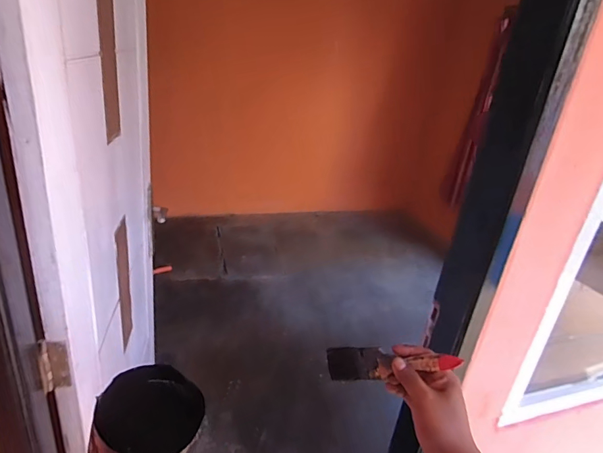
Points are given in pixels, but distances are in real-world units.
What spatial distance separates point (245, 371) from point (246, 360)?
6.9 centimetres

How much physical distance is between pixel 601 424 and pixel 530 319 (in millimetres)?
985

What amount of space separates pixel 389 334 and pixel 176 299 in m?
1.116

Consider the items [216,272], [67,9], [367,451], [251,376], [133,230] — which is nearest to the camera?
[67,9]

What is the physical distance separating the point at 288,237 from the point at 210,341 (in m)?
1.064

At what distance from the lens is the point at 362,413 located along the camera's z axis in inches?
63.22

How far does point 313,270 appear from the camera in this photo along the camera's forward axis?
274.7 cm

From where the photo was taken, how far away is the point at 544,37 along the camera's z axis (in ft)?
1.992

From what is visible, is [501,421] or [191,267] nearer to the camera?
[501,421]

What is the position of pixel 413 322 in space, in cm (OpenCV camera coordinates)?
(55.7, 47.8, 200.7)

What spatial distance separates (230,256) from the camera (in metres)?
2.814

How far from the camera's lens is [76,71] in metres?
0.623

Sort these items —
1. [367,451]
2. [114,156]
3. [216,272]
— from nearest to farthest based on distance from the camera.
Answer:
[114,156] → [367,451] → [216,272]

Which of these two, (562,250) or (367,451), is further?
(367,451)

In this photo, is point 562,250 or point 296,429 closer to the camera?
point 562,250

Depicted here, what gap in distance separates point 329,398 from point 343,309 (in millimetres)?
697

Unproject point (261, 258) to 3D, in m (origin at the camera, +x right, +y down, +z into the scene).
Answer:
(-0.286, 0.225, 2.841)

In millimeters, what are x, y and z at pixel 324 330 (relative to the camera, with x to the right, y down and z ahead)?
(127, 565, 2194)

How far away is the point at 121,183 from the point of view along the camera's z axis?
926 mm

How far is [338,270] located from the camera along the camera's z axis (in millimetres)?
2770

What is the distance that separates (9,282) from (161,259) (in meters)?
2.163

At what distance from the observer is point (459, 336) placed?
2.619 feet

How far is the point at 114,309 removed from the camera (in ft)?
2.960
